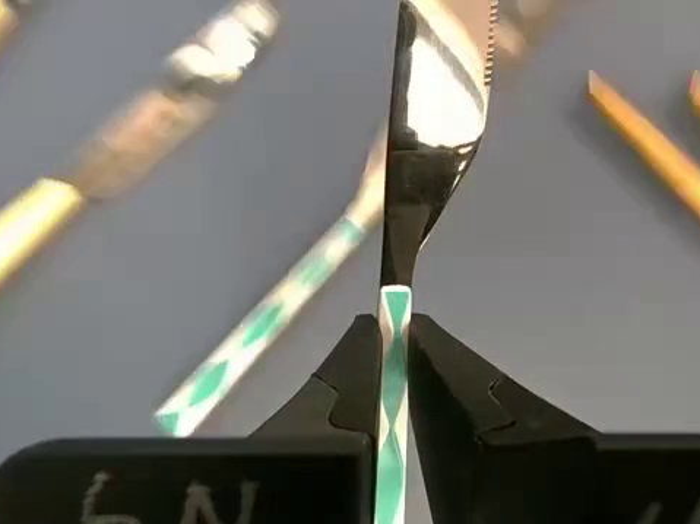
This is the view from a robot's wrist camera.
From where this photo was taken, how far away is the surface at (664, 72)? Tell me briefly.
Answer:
Looks like 14.5 cm.
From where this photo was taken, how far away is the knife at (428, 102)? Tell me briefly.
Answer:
Looks like 9.8 cm.
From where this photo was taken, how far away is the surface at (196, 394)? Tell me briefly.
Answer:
Looks like 19.9 cm.
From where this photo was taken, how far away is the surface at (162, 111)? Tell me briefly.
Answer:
Looks like 18.0 cm.
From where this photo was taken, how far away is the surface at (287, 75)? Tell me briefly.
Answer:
Looks like 16.8 cm.
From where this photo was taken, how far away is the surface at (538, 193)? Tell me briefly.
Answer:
Looks like 16.0 cm.
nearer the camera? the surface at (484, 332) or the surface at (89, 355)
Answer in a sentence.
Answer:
It's the surface at (484, 332).
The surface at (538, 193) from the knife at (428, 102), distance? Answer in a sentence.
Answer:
I get 7.9 cm.
